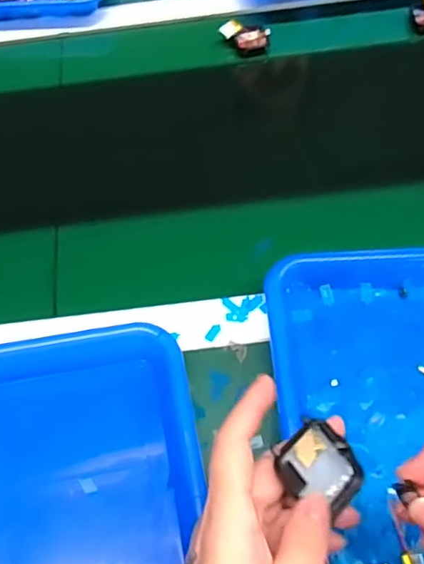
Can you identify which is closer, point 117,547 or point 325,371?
point 117,547

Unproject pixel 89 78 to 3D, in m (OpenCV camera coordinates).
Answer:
(-0.138, -0.229, 0.620)

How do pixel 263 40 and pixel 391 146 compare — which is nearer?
pixel 263 40

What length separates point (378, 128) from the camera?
168.2 cm

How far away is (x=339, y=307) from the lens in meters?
0.43

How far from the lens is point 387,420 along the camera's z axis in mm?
379

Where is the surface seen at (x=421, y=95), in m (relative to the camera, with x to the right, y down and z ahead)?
(0.561, -0.505, 1.575)

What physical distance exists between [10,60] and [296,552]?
1.938 ft

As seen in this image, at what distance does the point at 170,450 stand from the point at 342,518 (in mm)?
121

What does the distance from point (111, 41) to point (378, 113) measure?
1.20 meters

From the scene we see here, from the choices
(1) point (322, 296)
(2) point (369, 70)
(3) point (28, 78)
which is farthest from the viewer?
(2) point (369, 70)

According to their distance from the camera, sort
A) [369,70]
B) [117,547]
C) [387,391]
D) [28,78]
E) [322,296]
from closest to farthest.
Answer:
[117,547] → [387,391] → [322,296] → [28,78] → [369,70]

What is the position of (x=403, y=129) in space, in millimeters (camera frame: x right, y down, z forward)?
(539, -434, 1651)

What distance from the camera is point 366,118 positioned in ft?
5.49

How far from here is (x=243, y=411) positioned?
0.28 m

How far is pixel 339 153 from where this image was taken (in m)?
1.77

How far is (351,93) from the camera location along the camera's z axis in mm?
1666

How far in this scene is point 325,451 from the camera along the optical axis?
0.963ft

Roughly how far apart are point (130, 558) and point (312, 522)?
0.443 feet

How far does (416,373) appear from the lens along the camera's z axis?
398 millimetres

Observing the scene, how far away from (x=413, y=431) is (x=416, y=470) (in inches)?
5.47

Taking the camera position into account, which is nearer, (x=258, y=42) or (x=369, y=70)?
(x=258, y=42)

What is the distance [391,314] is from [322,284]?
0.05 m
